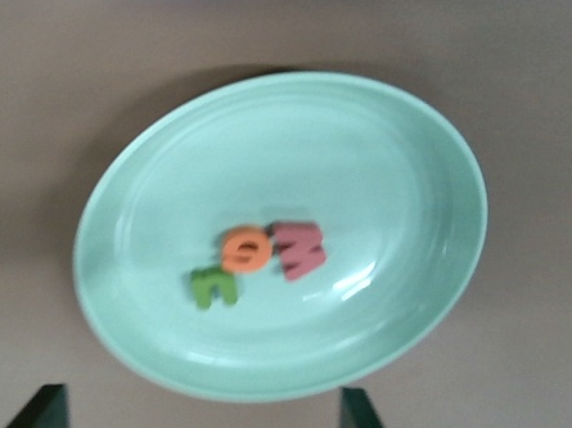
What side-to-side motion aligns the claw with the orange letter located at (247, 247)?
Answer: right: 0.015 m
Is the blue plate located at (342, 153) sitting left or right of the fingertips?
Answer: right
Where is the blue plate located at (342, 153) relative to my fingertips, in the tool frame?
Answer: right: 0.058 m, then up: 0.082 m, then forward: 0.075 m
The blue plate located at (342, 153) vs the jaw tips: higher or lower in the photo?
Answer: higher
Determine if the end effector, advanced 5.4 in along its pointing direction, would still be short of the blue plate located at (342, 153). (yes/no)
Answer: no
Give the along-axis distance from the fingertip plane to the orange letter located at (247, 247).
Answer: 0.093 m
